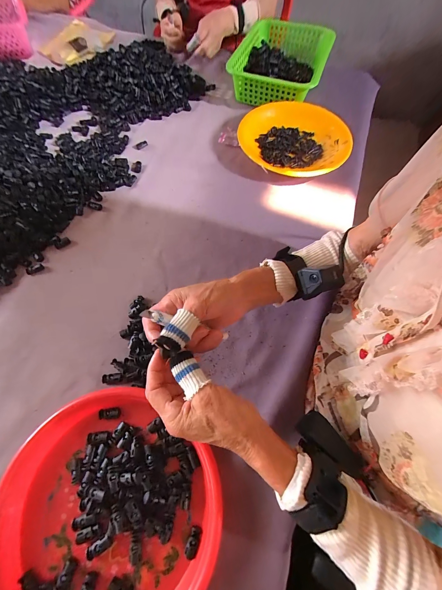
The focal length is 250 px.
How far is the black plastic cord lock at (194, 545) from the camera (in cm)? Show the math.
Opposite edges: (197, 525), (188, 560)
Real size ≈ 4.2 cm
Apparent size = √((197 − 188)² + (560 − 525)²) = 36 px
Depth = focal length × real size / apparent size = 250 × 4.2 / 36 = 29.2 cm
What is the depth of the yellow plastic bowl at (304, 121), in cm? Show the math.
Opposite edges: (237, 135), (353, 143)
Real size ≈ 26.8 cm
Apparent size = √((353 − 237)² + (143 − 135)²) = 116 px
Depth = focal length × real size / apparent size = 250 × 26.8 / 116 = 57.8 cm
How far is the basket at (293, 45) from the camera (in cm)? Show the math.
Opposite edges: (226, 62), (326, 62)
Real size ≈ 26.7 cm
Apparent size = 326 − 226 = 100 px
Depth = focal length × real size / apparent size = 250 × 26.7 / 100 = 66.8 cm
